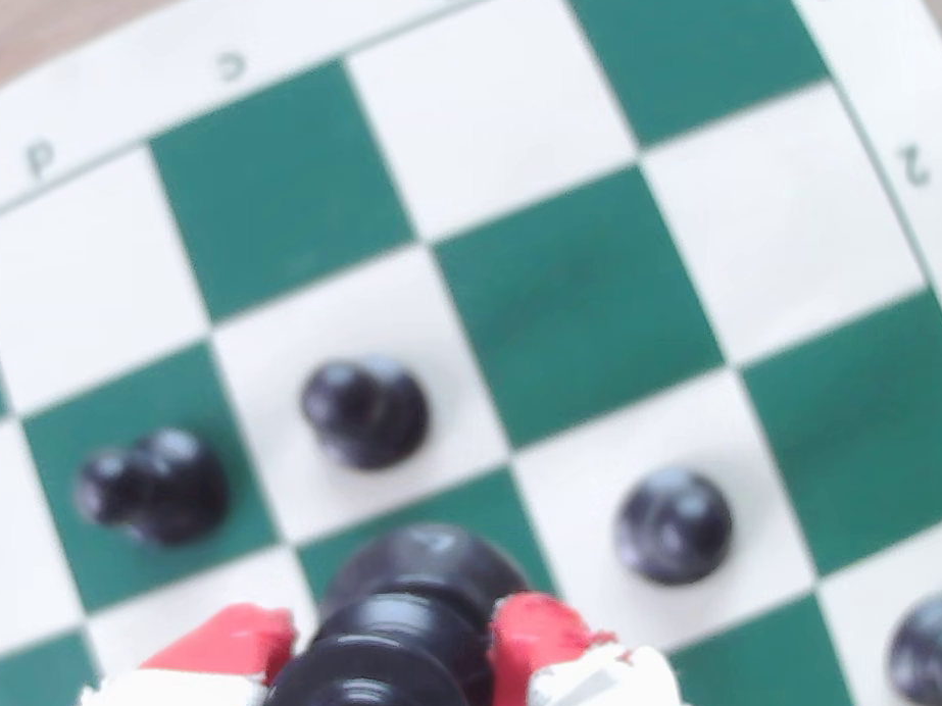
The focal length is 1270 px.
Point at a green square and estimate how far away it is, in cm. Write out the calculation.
Position in the image: (269, 167)
Opposite edges: (180, 230), (377, 148)
Size in the image = sqrt((377 - 180)**2 + (230 - 148)**2) = 213 px
True size ~ 3.5 cm
Distance from the camera = focal length * true size / size in the image = 1270 * 3.5 / 213 = 20.9 cm
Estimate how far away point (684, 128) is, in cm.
19.6
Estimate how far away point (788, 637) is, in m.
0.184
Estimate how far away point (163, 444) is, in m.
0.196
